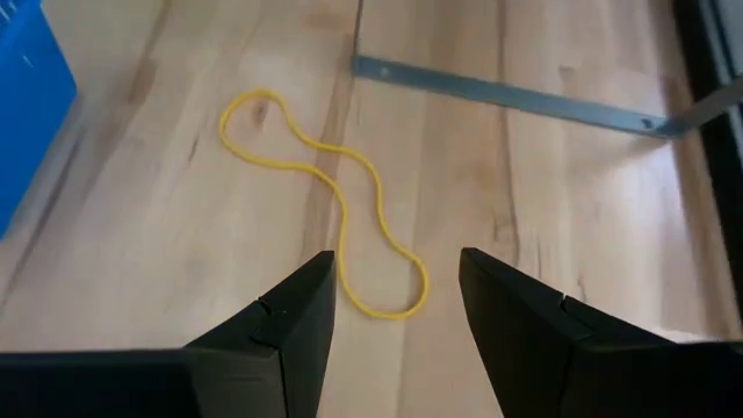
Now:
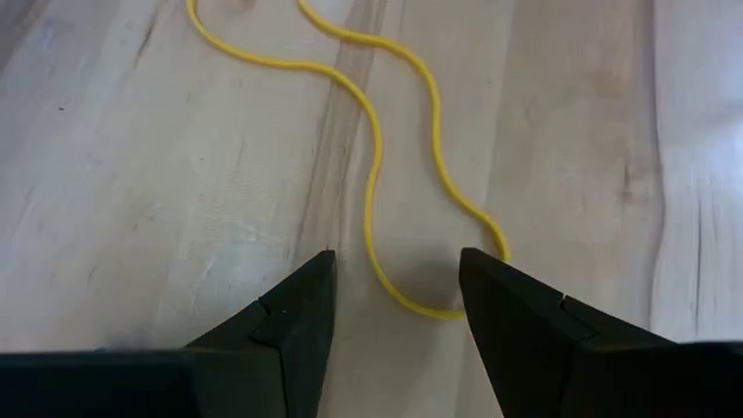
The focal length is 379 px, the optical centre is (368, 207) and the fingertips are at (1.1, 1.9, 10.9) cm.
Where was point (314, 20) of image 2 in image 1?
[300, 137]
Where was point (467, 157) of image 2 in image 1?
[399, 219]
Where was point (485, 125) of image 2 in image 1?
[410, 199]
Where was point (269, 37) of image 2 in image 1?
[272, 148]
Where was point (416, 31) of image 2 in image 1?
[365, 143]
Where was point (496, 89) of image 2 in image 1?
[415, 177]
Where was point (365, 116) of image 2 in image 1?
[335, 197]
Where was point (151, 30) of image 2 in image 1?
[195, 145]
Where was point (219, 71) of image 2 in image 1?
[241, 171]
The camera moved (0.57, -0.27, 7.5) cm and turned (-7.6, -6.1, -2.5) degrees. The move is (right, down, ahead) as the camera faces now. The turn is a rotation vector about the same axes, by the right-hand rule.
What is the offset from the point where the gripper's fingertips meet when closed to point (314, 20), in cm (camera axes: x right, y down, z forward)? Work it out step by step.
Match in image 1: (300, 137)
Lens distortion: small
With the camera's turn undone = (300, 137) rotated by (7.6, 6.1, 2.5) degrees = (344, 83)
Disparity in y = 83 − 20 = 63 px
Pixels from centre = 83 − 207 = -124 px
Depth = (focal length × move down − pixels from centre × move ahead) / disparity = (379 × (-0.27) − (-124) × 7.5) / 63 = (-102.33 − (-930)) / 63 = 827.67 / 63 = 13.1 cm
Right of the camera = (x − centre x) × depth / focal length = (314 − 368) × 13.1 / 379 = -1.9 cm
Down from the camera = (y − centre y) × depth / focal length = (20 − 207) × 13.1 / 379 = -6.5 cm
Offset = (right, down, depth) − fingertips = (-1.9, -6.5, 13.1) − (1.1, 1.9, 10.9) = (-3.0, -8.4, 2.2) cm
Would closing now pinch that exact spot? no
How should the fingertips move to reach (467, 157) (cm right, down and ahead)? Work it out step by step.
Match in image 1: (399, 219)
Lens distortion: small
With the camera's turn undone = (399, 219) rotated by (7.6, 6.1, 2.5) degrees = (441, 171)
Disparity in x = 441 − 467 = -26 px
Pixels from centre = 441 − 368 = 73 px
Depth = (focal length × move right − pixels from centre × move ahead) / disparity = (379 × 0.57 − 73 × 7.5) / (-26) = (216.03 − 547.5) / (-26) = -331.47 / (-26) = 12.7 cm
Right of the camera = (x − centre x) × depth / focal length = (467 − 368) × 12.7 / 379 = 3.3 cm
Down from the camera = (y − centre y) × depth / focal length = (157 − 207) × 12.7 / 379 = -1.7 cm
Offset = (right, down, depth) − fingertips = (3.3, -1.7, 12.7) − (1.1, 1.9, 10.9) = (2.2, -3.6, 1.8) cm
Would closing now pinch that exact spot? no
